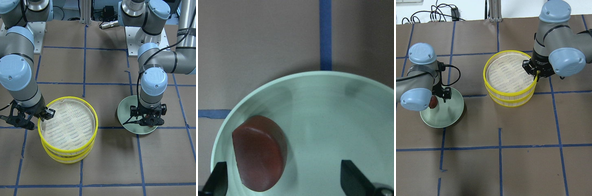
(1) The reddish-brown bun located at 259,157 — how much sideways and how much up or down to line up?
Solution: Left: 2.0 centimetres, up: 1.0 centimetres
